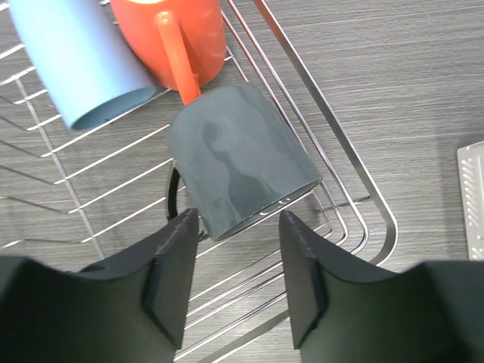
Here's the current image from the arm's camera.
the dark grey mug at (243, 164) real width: 2.9 in
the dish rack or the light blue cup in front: the light blue cup
